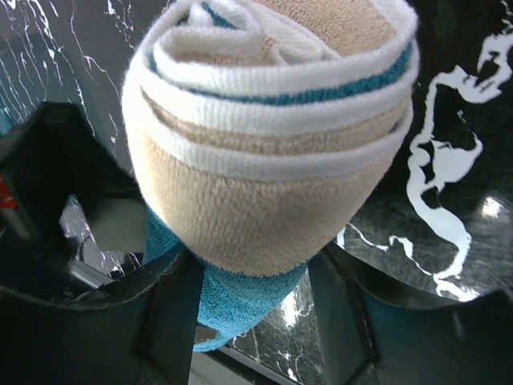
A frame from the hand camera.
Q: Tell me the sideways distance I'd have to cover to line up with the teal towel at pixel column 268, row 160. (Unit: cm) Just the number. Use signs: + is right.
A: 0.4
